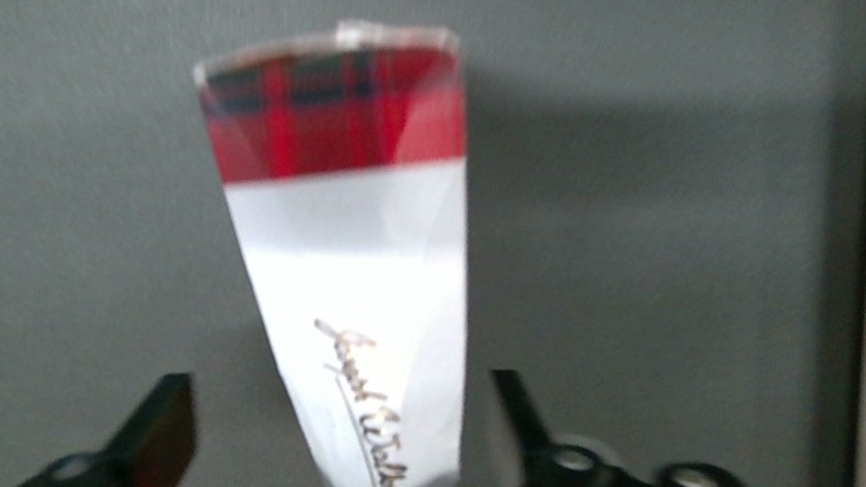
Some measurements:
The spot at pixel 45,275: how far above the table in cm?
The spot at pixel 45,275 is 0.0 centimeters above the table.
